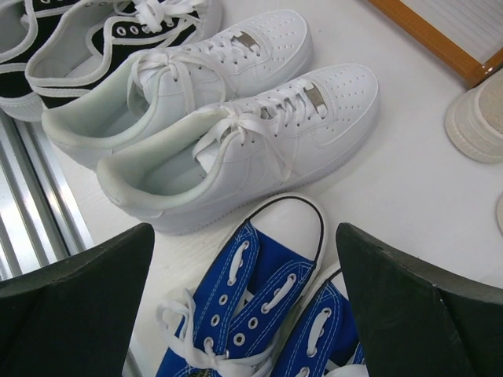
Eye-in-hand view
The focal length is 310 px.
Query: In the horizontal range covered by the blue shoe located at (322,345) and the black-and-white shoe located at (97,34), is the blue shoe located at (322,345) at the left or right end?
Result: right
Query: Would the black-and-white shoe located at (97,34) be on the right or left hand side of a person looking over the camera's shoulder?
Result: left
